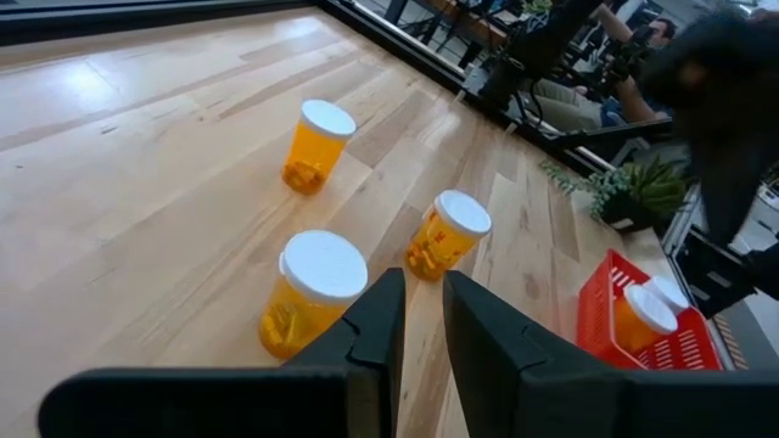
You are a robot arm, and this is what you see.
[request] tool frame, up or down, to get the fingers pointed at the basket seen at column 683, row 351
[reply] down
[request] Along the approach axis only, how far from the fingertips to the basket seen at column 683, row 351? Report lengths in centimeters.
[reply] 20.5
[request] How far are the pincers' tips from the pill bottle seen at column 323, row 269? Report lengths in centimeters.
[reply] 9.9
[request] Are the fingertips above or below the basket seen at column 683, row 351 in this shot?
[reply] above
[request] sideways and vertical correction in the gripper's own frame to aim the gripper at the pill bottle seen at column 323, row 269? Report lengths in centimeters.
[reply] left 4.5; down 3.4
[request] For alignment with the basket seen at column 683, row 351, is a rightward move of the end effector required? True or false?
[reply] true
